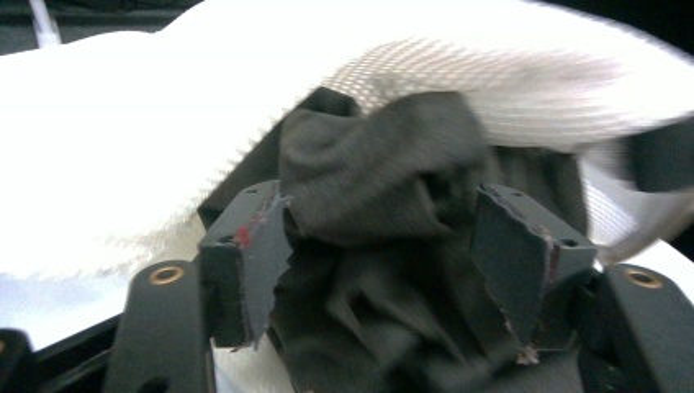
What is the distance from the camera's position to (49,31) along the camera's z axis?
1332 mm

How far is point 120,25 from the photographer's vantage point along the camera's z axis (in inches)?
61.13

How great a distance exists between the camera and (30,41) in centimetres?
132.4

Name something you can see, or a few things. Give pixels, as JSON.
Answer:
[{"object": "bunched dark cloth", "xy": [369, 197]}]

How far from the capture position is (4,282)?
0.182m
